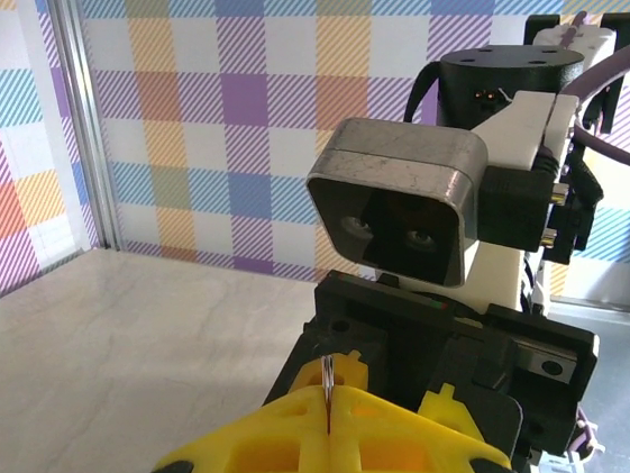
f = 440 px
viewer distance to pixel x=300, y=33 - 0.72 m.
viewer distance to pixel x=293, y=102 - 0.76 m.
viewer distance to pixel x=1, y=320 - 0.67 m.
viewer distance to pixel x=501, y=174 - 0.11 m.
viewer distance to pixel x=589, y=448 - 0.44 m.
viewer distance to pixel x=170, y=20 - 0.78 m.
